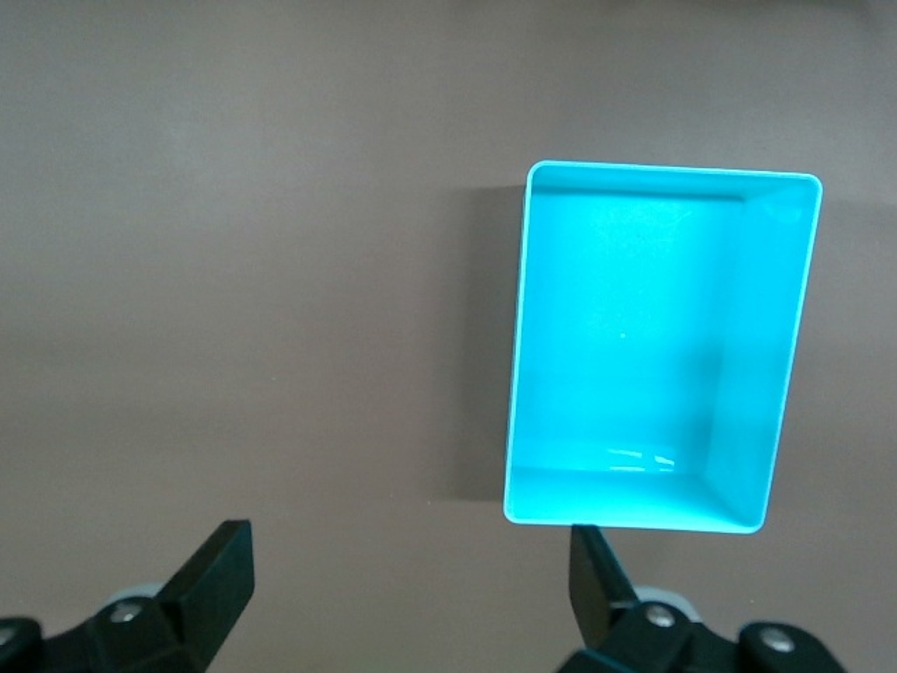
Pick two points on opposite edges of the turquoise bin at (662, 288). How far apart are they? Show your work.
True span ≈ 25.2 cm
Opposite edges: (516, 338), (793, 357)
Span in pixels = √((793 - 516)² + (357 - 338)²) = 278 px
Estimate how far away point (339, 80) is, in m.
0.53
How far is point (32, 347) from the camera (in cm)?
57.8
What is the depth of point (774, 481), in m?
0.59
